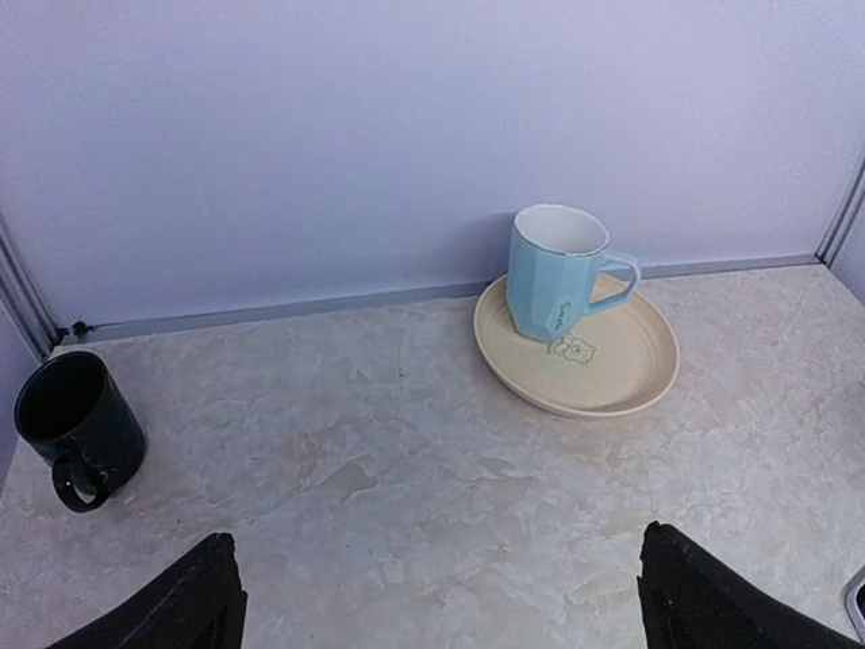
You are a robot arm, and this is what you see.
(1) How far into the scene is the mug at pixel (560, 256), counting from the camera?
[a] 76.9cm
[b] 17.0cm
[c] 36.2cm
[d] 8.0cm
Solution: c
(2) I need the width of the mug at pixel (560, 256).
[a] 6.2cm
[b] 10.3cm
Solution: b
